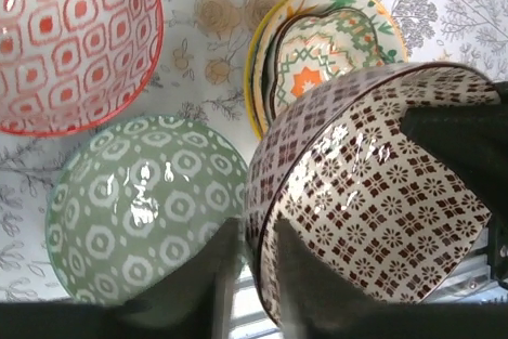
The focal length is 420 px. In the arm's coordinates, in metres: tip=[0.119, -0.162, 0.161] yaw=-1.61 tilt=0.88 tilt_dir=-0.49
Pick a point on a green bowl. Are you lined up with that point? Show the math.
Green bowl: at (141, 197)
Going straight down, the gripper lands at: (177, 194)
Gap right in the picture ≈ -0.020 m
Gap up in the picture ≈ -0.001 m
Picture right, in the arm's axes = (cos(yaw), sin(yaw)) = (cos(-1.61), sin(-1.61)) = (-0.039, -0.999)
Picture up, in the arm's axes = (-sin(yaw), cos(yaw)) = (0.999, -0.039)
Move = gap right × picture right + gap up × picture up = -0.020 × (-0.039, -0.999) + (-0.001) × (0.999, -0.039) = (0.000, 0.020) m
New position = tip + move = (0.119, -0.162) + (0.000, 0.020) = (0.119, -0.142) m
Length of the move = √(0.000² + 0.020²) = 0.02000 m
Lined up (within 0.02 m)? 0.02000 ≥ 0.02, so no
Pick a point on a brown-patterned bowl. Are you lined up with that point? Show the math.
Brown-patterned bowl: at (375, 206)
Going straight down, the gripper lands at: (177, 194)
Gap right in the picture ≈ 0.077 m
Gap up in the picture ≈ -0.001 m
Picture right, in the arm's axes = (cos(yaw), sin(yaw)) = (cos(-1.61), sin(-1.61)) = (-0.039, -0.999)
Picture up, in the arm's axes = (-sin(yaw), cos(yaw)) = (0.999, -0.039)
Move = gap right × picture right + gap up × picture up = 0.077 × (-0.039, -0.999) + (-0.001) × (0.999, -0.039) = (-0.004, -0.077) m
New position = tip + move = (0.119, -0.162) + (-0.004, -0.077) = (0.115, -0.239) m
Length of the move = √((-0.004)² + (-0.077)²) = 0.077 m
Lined up (within 0.02 m)? 0.077 ≥ 0.02, so no
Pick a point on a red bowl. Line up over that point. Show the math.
Red bowl: at (40, 27)
Going straight down, the gripper lands at: (177, 194)
Gap right in the picture ≈ -0.064 m
Gap up in the picture ≈ 0.093 m
Picture right, in the arm's axes = (cos(yaw), sin(yaw)) = (cos(-1.61), sin(-1.61)) = (-0.039, -0.999)
Picture up, in the arm's axes = (-sin(yaw), cos(yaw)) = (0.999, -0.039)
Move = gap right × picture right + gap up × picture up = -0.064 × (-0.039, -0.999) + 0.093 × (0.999, -0.039) = (0.095, 0.060) m
New position = tip + move = (0.119, -0.162) + (0.095, 0.060) = (0.214, -0.102) m
Length of the move = √(0.095² + 0.060²) = 0.112 m
Lined up to begin with (within 0.02 m)? 0.112 ≥ 0.02, so no
